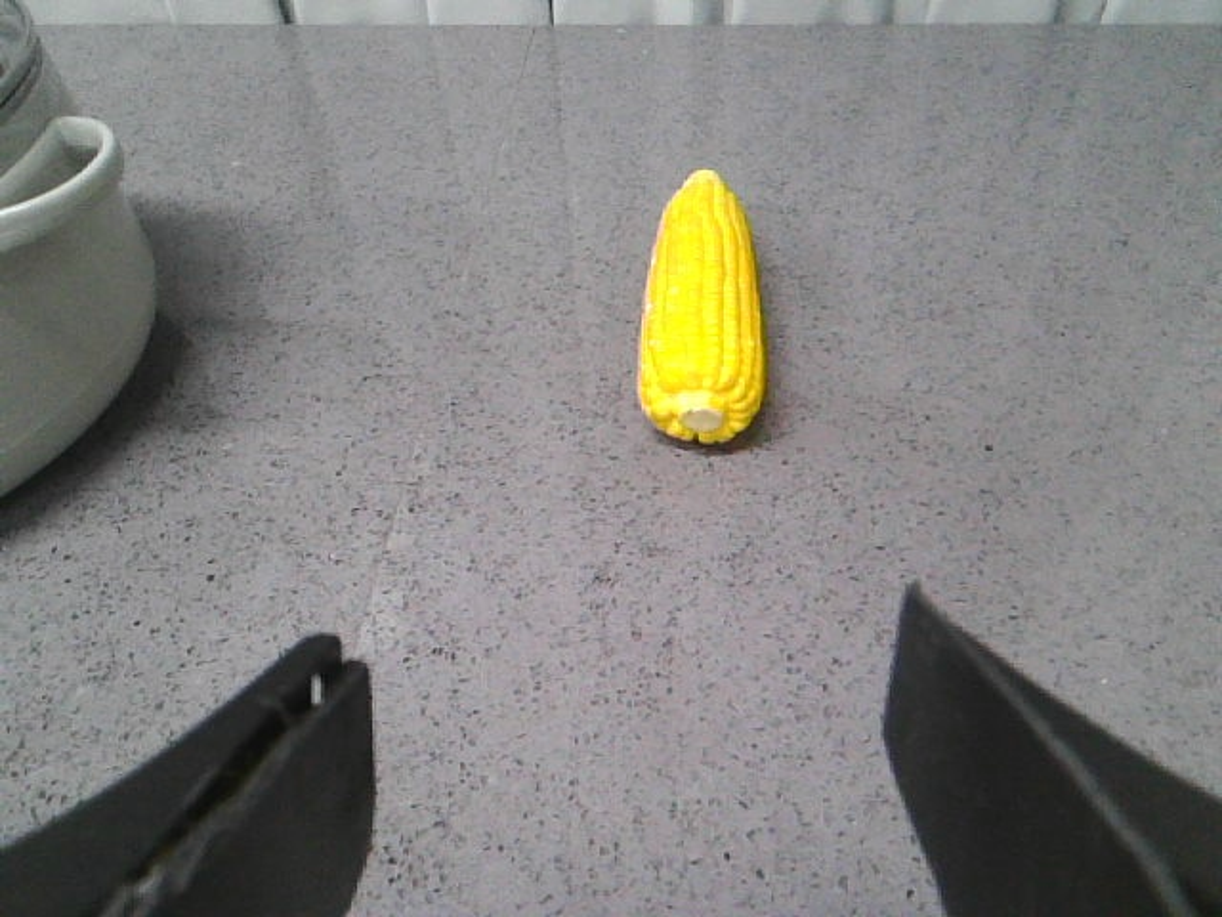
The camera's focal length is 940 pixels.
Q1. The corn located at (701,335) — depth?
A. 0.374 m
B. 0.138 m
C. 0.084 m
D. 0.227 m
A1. A.

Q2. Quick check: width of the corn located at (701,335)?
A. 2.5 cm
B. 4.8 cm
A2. B.

